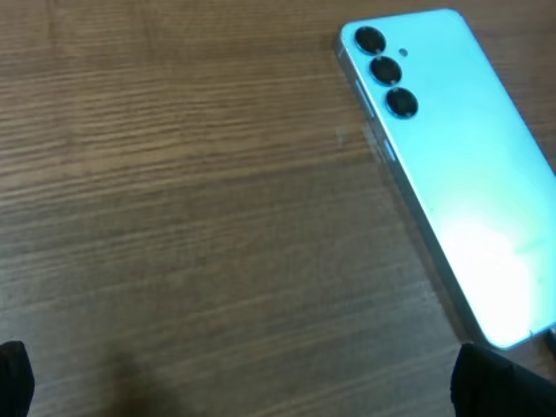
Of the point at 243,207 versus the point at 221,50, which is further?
the point at 221,50

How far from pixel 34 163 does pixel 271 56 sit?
104mm

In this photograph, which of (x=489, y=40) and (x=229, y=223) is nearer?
(x=229, y=223)

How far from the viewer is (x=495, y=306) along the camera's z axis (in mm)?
166

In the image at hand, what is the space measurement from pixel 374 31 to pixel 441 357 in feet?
0.451

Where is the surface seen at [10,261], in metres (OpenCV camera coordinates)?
(-0.085, 0.017, 0.131)

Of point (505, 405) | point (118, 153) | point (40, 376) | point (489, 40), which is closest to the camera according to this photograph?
point (505, 405)

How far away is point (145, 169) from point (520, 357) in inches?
6.15

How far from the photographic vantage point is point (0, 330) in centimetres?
12.4

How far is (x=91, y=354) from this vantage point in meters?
0.128

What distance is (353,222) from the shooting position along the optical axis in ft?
0.551

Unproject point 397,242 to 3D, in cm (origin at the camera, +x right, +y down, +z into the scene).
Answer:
(4.6, 1.3, 17.0)

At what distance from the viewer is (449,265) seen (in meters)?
0.167

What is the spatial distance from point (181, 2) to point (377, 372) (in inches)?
6.56

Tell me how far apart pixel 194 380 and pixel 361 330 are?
0.197 feet

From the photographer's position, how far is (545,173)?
19.5 centimetres

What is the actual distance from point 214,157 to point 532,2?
205mm

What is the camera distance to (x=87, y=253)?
138mm

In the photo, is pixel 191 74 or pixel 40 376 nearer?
pixel 40 376

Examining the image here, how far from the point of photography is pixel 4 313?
0.412 ft

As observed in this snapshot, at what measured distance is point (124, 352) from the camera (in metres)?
0.131

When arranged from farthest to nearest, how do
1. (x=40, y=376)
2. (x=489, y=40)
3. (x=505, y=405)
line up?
(x=489, y=40) → (x=40, y=376) → (x=505, y=405)

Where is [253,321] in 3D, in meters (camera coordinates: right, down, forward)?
(-0.008, 0.038, 0.145)
